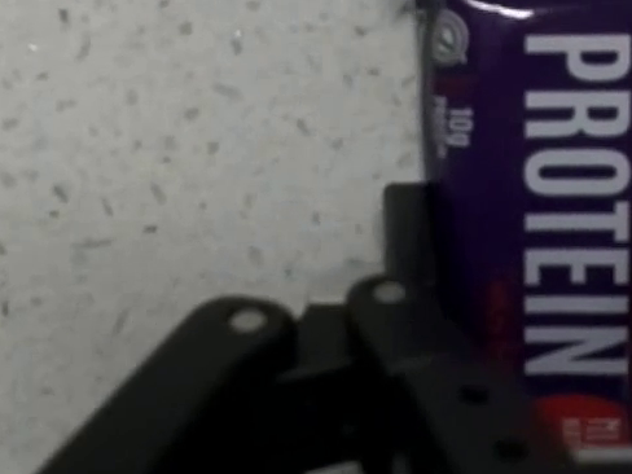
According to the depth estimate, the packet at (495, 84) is 14.3 cm from the camera.
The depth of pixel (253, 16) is 16.7 cm.
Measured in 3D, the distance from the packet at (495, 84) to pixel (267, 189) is 4.9 cm.
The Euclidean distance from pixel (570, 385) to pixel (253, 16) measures 8.4 cm.
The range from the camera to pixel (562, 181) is 14.6 cm.
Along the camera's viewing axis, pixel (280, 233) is 17.4 cm out.
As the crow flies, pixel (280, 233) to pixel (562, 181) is 5.4 cm.
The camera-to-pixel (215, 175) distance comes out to 17.3 cm.
